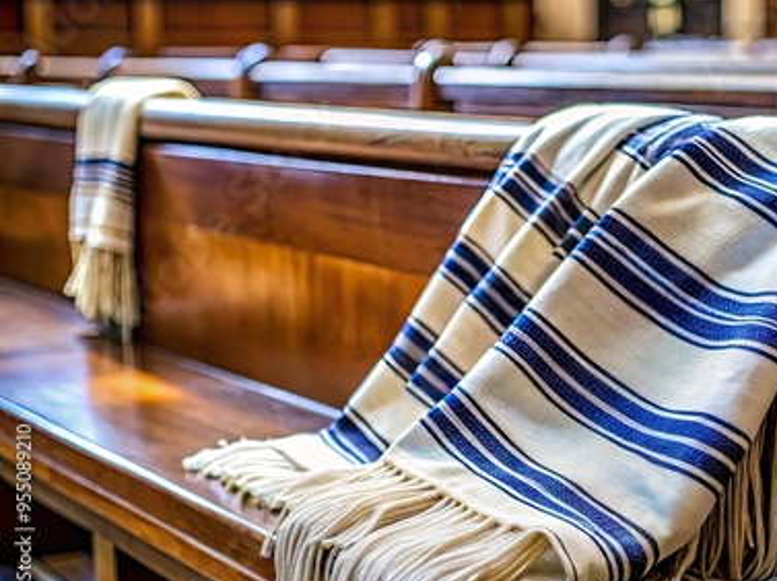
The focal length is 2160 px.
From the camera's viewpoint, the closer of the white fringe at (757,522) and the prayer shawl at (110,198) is the white fringe.
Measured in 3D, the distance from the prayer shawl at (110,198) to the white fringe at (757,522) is 131 centimetres.
